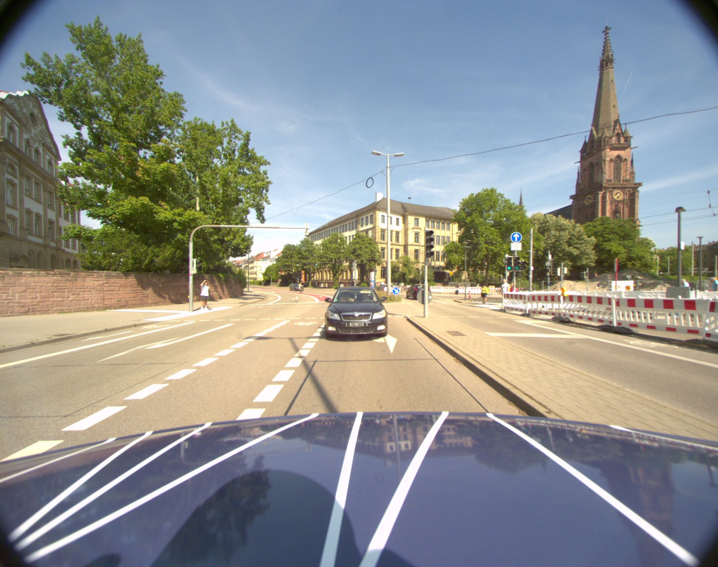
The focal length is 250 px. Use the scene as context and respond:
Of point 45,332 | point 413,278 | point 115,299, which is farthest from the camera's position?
point 413,278

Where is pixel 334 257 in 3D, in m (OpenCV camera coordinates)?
(-6.44, -7.13, 62.01)

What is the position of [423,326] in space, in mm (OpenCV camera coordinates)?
(2159, 1385, 8605)

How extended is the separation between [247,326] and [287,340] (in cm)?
368

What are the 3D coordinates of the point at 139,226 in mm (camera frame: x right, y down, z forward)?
(-14455, -3888, 16484)

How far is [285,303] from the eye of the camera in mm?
22685

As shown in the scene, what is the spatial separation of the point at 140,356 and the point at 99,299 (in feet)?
42.1

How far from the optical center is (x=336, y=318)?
662cm

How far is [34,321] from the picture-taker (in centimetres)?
1146

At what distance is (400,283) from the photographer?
57.7 metres

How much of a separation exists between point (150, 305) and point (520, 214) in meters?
53.9

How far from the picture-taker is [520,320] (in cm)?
1146

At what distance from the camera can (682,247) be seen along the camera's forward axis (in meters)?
10.7

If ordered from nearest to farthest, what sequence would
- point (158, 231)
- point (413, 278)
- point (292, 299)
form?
point (158, 231) → point (292, 299) → point (413, 278)

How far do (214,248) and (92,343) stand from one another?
15812 mm

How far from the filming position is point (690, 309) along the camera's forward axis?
20.8 ft

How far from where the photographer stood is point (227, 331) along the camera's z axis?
929cm

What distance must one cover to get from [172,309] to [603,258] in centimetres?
8344

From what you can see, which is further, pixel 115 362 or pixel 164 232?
pixel 164 232

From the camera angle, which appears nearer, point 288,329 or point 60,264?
point 288,329

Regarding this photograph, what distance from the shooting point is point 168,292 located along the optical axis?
1851 centimetres

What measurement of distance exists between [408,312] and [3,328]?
16.6m
